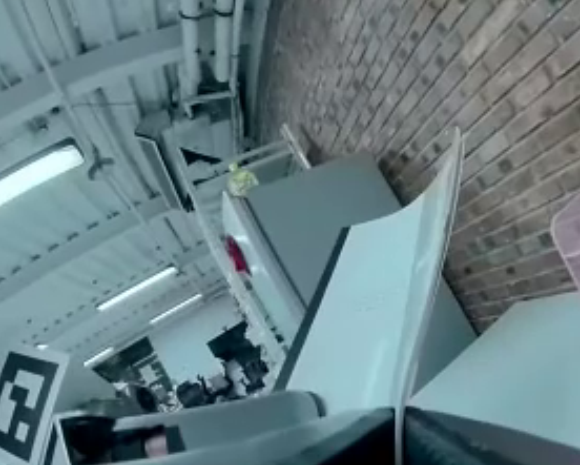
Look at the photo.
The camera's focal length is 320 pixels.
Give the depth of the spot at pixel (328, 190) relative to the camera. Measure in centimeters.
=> It's 105.1 cm away.
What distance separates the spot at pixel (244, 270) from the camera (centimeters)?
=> It's 116.0 cm away.
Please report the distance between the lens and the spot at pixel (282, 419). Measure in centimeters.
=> Looks like 14.1 cm.
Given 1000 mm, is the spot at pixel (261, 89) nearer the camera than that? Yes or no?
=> no
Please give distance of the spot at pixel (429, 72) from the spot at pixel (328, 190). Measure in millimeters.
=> About 480 mm.
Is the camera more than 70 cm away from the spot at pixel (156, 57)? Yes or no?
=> yes
